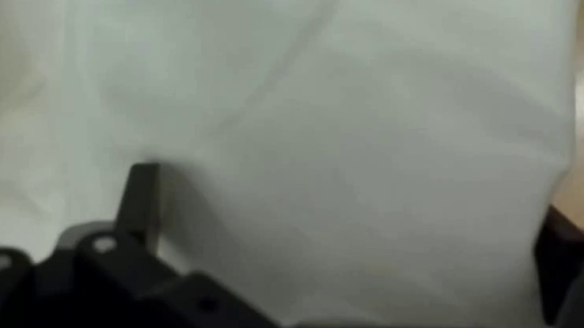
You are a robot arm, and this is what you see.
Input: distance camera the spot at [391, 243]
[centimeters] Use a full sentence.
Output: The z-distance from the camera to the spot at [391, 243] is 14.3 cm.
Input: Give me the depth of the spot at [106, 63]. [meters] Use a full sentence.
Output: The spot at [106, 63] lies at roughly 0.157 m from the camera.
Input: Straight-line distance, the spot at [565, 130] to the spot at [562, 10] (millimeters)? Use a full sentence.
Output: The distance of the spot at [565, 130] from the spot at [562, 10] is about 26 mm.
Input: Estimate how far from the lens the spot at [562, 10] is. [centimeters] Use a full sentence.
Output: The spot at [562, 10] has a depth from the camera of 13.3 cm.
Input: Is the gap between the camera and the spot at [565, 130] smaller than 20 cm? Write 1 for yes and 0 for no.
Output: 1
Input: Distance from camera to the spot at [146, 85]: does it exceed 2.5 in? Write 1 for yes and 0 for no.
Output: 1
